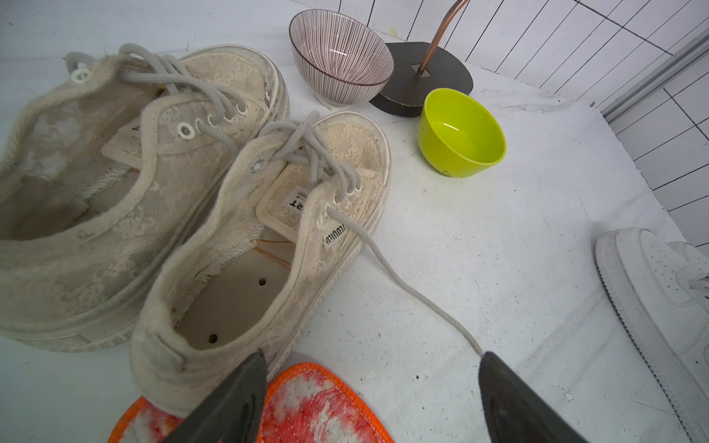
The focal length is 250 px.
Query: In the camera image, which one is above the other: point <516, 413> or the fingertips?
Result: The fingertips appear above point <516, 413> in the camera image.
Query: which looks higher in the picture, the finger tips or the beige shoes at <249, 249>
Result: In the picture, the beige shoes at <249, 249> appears higher than the finger tips.
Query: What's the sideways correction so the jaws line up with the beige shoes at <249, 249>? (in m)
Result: Probably 0.08m left.
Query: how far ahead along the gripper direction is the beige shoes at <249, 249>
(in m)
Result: 0.08m forward.
